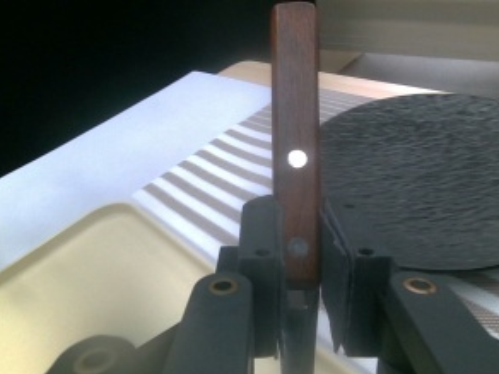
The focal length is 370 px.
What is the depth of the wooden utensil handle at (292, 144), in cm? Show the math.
True size: about 1.0 cm
Edge pixels: (274, 145), (317, 144)
Apparent size = sqrt((317 - 274)^2 + (145 - 144)^2) = 43 px
Distance from the camera = focal length * true size / apparent size = 370 * 1.0 / 43 = 8.6 cm
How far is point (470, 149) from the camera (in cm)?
29.5
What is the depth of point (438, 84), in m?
1.367
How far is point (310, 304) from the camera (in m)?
0.086
